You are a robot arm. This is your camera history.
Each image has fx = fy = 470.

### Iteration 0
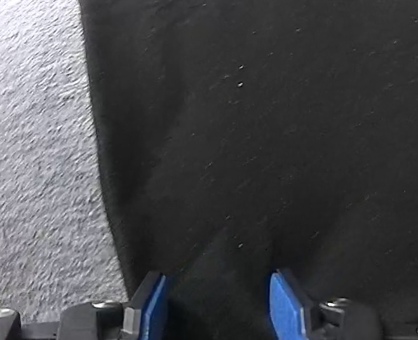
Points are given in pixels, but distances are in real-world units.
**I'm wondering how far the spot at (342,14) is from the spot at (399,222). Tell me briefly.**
Around 10.0 cm.

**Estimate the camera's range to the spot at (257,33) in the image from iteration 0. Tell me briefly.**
Close to 20.6 cm.


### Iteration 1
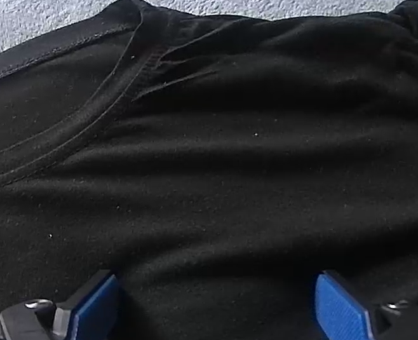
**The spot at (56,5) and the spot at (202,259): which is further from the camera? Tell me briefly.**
The spot at (56,5) is farther.

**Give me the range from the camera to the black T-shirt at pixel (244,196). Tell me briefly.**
About 17.6 cm.

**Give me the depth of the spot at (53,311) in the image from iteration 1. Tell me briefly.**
Close to 11.0 cm.


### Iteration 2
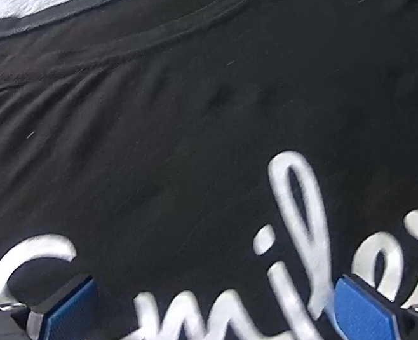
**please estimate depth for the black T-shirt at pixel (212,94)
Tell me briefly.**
Roughly 22.9 cm from the viewpoint.

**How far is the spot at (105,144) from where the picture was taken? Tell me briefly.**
Roughly 21.9 cm from the viewpoint.

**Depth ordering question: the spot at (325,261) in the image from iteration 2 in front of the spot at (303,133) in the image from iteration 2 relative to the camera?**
Yes

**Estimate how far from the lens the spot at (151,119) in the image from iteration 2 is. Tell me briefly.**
I'd estimate 22.5 cm.


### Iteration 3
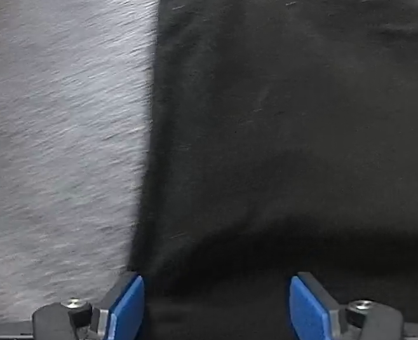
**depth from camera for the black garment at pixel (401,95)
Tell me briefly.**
Approximately 20.7 cm.


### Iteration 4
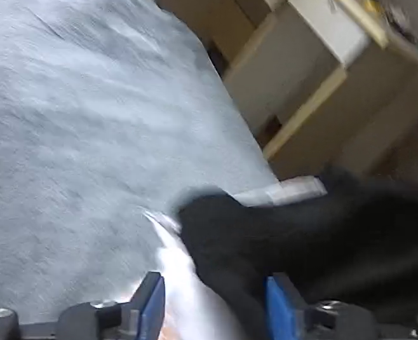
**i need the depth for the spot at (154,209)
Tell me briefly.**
Somewhere near 42.5 cm.

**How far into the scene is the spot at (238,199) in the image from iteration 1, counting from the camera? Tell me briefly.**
17.5 cm or so.

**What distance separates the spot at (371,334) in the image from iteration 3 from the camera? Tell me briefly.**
Approximately 8.8 cm.

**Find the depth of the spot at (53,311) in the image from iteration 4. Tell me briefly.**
Estimated at 29.8 cm.

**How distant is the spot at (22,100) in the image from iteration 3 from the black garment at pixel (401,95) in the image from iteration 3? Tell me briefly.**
That's roughly 17.4 cm.

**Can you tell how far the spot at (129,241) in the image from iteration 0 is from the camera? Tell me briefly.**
Around 17.5 cm.

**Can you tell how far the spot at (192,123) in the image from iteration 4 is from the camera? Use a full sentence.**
The spot at (192,123) in the image from iteration 4 sits about 57.5 cm away.

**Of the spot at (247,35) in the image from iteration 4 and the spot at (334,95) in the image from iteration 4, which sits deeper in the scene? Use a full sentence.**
I think the spot at (247,35) in the image from iteration 4.

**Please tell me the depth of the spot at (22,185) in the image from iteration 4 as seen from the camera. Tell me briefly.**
It's about 35.5 cm away.

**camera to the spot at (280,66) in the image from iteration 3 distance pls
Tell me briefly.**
It's about 20.7 cm away.

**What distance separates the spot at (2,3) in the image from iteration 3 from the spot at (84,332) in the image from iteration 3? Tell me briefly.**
About 20.1 cm.

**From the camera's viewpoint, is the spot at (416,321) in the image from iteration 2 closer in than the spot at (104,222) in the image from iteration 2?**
Yes

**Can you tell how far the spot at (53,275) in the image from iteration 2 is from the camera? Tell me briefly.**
I'd estimate 18.3 cm.

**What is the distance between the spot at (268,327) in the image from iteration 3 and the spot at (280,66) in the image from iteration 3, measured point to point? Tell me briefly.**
Approximately 11.2 cm.

